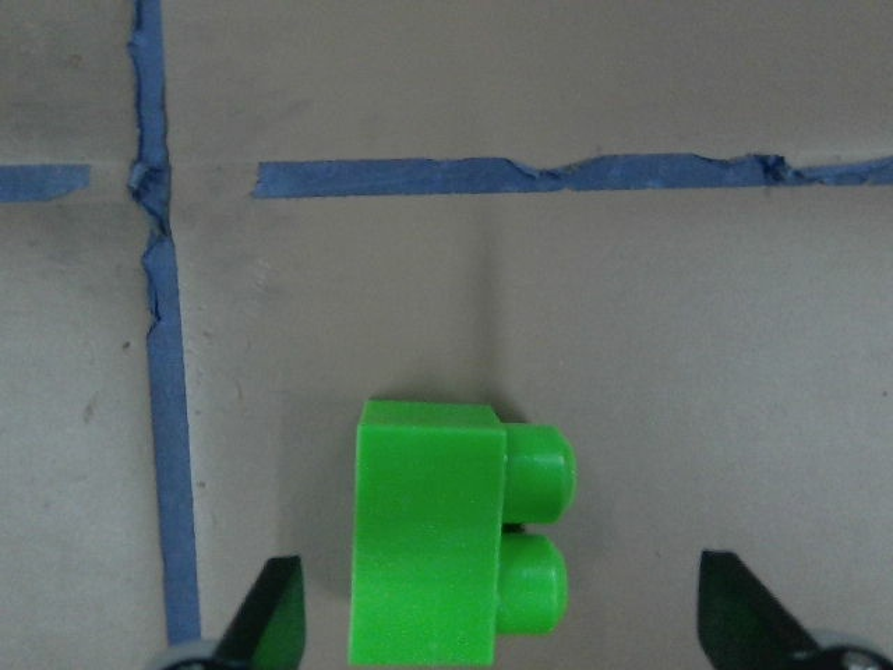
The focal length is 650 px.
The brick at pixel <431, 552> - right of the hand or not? no
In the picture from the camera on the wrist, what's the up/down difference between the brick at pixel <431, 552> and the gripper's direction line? up: 0.003 m
